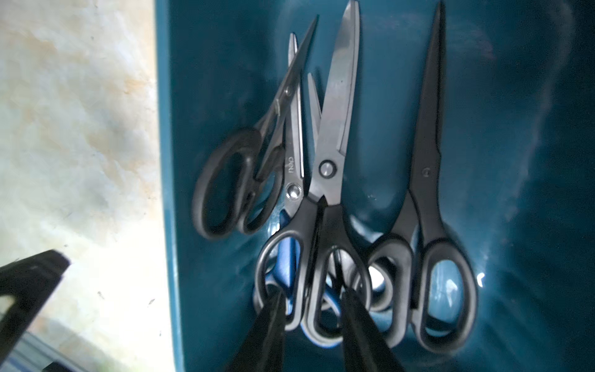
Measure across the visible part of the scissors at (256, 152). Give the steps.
True size ~ 9.6 cm
Opposite edges: (211, 239), (304, 63)
Apparent size = sqrt((304 - 211)**2 + (239 - 63)**2) = 199 px
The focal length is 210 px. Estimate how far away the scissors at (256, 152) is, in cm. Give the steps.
Distance from the camera = focal length * true size / apparent size = 210 * 9.6 / 199 = 10.1 cm
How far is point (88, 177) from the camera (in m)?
0.178
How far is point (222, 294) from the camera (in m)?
0.108
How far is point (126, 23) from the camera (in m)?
0.140
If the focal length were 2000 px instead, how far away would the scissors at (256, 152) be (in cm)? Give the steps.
Distance from the camera = focal length * true size / apparent size = 2000 * 9.6 / 199 = 96.5 cm
